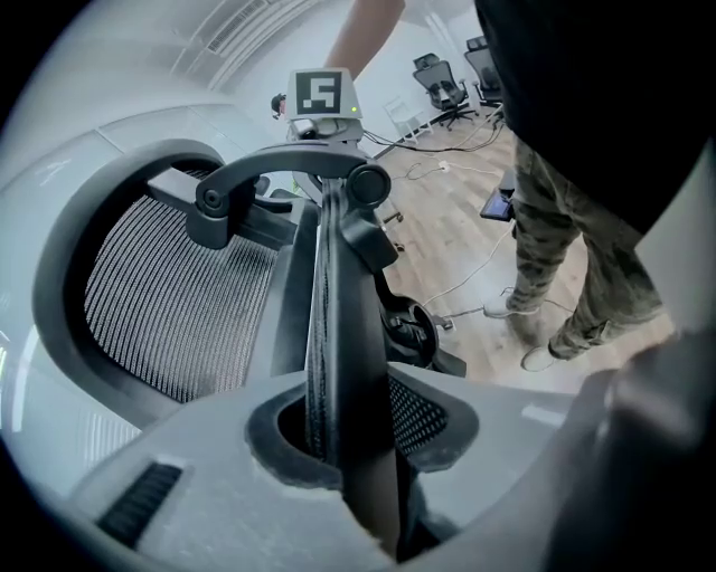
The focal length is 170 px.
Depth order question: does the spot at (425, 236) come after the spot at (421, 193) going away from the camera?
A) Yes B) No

B

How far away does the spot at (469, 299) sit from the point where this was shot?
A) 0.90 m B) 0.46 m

A

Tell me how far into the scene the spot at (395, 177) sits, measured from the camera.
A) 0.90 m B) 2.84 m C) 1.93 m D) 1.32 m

C

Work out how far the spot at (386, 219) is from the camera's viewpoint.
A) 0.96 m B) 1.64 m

B

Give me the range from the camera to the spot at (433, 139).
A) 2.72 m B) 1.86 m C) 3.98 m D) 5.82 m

B

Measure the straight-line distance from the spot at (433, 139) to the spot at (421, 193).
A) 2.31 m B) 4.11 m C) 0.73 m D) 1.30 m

D

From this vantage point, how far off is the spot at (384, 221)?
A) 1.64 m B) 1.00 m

A

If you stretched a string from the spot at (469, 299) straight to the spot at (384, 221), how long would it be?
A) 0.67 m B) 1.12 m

B

